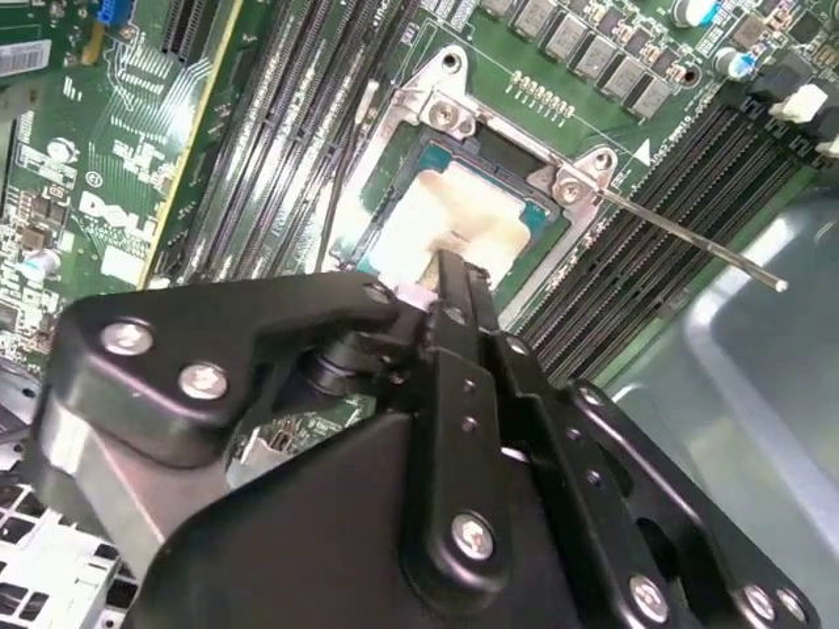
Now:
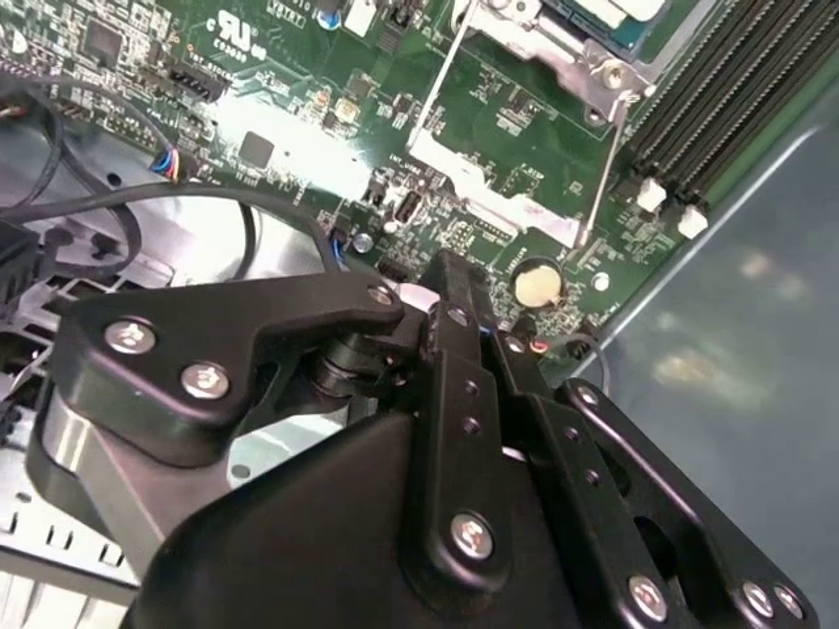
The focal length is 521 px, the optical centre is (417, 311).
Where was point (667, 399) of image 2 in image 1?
hidden
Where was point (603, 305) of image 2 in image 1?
hidden
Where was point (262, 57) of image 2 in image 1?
hidden
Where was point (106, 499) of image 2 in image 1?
on the gripper
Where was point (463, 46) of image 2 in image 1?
hidden
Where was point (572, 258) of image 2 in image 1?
hidden
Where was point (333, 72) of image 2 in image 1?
hidden
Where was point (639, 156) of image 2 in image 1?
hidden
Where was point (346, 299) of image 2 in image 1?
on the gripper
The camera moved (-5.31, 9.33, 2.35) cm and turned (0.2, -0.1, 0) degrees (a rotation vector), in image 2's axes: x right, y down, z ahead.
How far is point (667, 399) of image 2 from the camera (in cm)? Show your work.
In image 1: hidden, so can't triangulate
Depth by eye ≈ 22.3 cm
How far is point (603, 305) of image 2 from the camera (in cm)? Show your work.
In image 1: hidden, so can't triangulate
Depth by eye ≈ 22.9 cm
